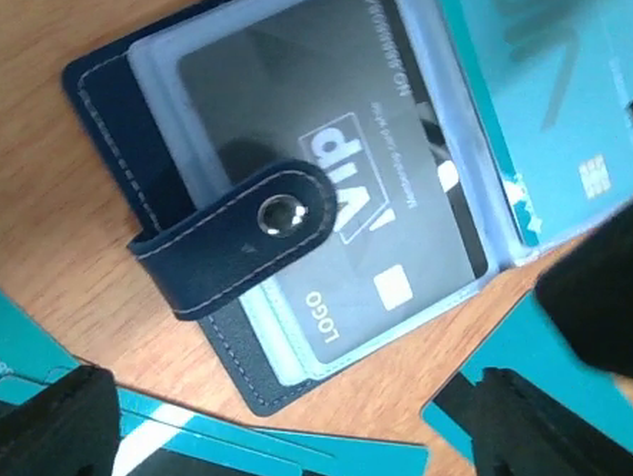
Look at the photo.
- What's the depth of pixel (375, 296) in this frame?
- Roughly 14.9 centimeters
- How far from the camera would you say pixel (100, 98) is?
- Roughly 12.0 centimeters
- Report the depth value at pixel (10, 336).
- Roughly 13.1 centimeters
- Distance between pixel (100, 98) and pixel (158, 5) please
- Roughly 2.5 centimeters
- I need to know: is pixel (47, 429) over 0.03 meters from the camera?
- Yes
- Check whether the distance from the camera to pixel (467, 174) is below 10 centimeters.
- No
